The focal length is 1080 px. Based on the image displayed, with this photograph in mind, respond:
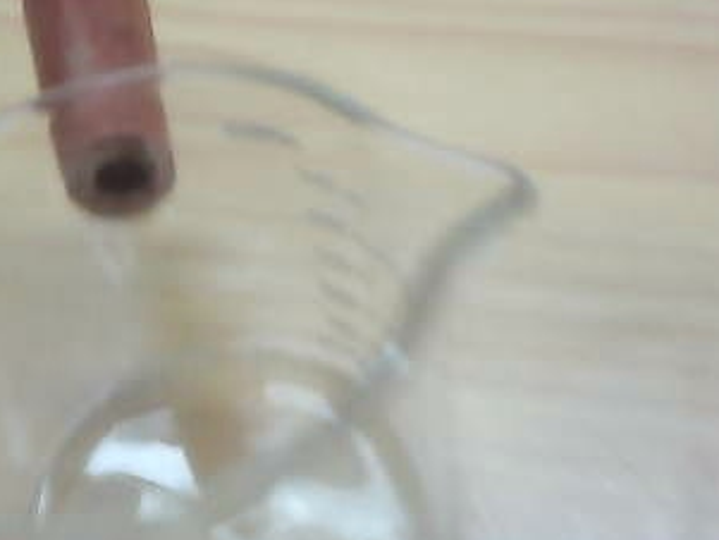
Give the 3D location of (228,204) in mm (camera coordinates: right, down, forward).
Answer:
(-22, -11, 181)

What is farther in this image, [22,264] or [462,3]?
[462,3]

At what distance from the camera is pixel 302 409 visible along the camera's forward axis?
0.502 ft

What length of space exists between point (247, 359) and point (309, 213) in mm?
30

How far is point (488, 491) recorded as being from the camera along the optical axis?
0.470 feet

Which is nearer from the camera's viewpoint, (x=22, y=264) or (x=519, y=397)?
(x=519, y=397)

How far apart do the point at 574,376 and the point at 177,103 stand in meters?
0.091

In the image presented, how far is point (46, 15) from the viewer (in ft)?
0.480

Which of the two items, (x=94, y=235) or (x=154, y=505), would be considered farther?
(x=94, y=235)

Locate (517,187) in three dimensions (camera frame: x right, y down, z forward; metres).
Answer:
(0.025, -0.013, 0.177)

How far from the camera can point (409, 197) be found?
178mm

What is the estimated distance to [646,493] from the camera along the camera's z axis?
0.141 m

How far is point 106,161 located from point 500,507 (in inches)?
2.62

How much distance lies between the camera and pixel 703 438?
14.5 cm

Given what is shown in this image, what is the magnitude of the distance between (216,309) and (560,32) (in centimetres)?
8.5

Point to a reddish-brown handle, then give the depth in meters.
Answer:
(101, 80), 0.138 meters

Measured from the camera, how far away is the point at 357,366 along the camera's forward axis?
6.19 inches

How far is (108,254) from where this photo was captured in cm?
17.6
